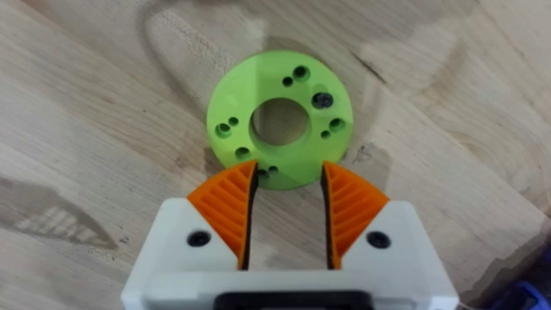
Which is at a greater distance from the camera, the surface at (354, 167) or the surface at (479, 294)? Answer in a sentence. That would be the surface at (479, 294).
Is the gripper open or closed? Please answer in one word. Open
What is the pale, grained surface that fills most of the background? A wooden surface
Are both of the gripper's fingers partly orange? Yes, both are.
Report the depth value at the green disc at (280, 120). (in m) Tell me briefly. Around 0.207 meters.
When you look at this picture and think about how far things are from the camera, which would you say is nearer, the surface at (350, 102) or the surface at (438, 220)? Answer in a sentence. It looks like the surface at (350, 102) is nearer.
